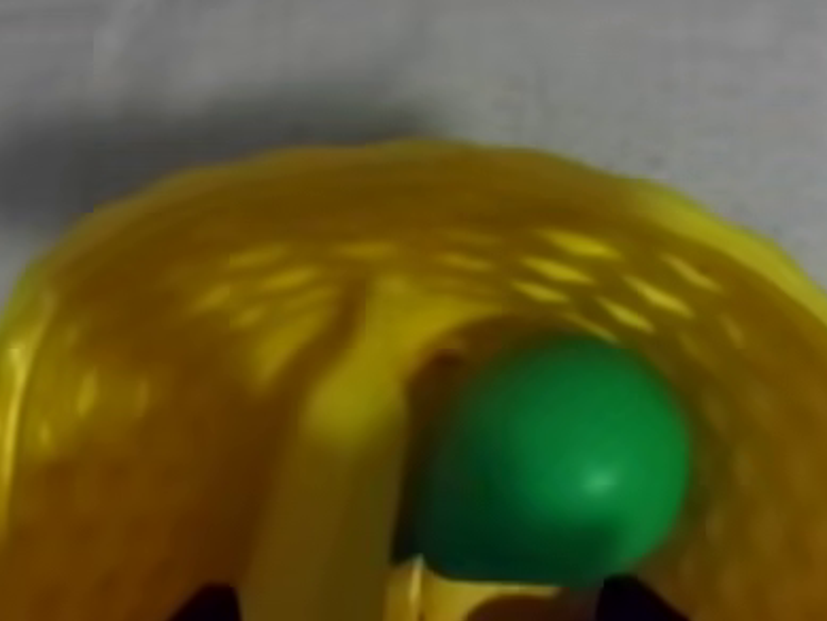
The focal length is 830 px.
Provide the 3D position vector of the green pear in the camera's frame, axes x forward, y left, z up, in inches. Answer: (8.0, -1.6, -1.1)
